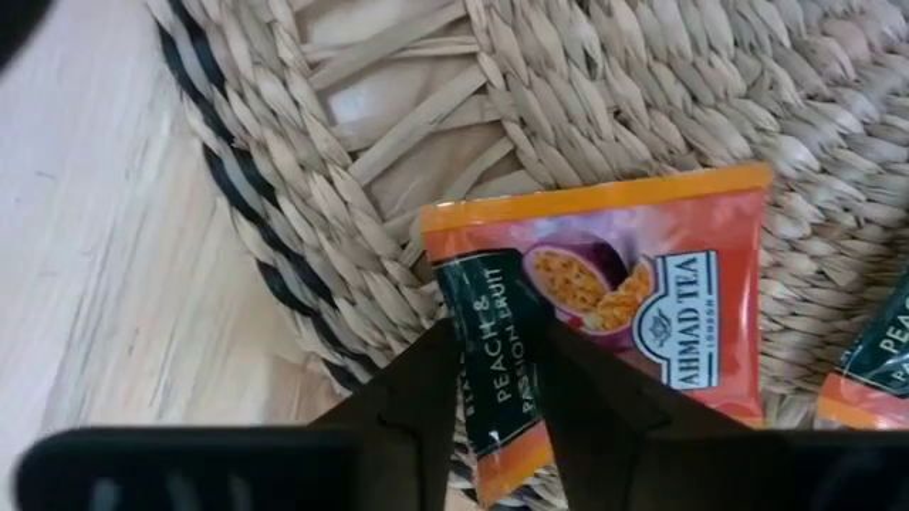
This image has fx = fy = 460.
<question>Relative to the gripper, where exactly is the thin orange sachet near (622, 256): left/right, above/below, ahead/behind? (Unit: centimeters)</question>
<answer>2.5 cm to the right, 2.3 cm up and 0.4 cm back, gripper frame.</answer>
